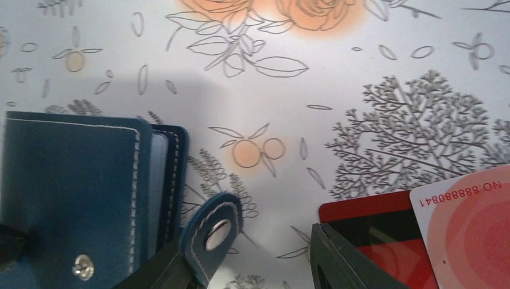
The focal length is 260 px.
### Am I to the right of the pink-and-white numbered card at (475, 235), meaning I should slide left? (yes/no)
no

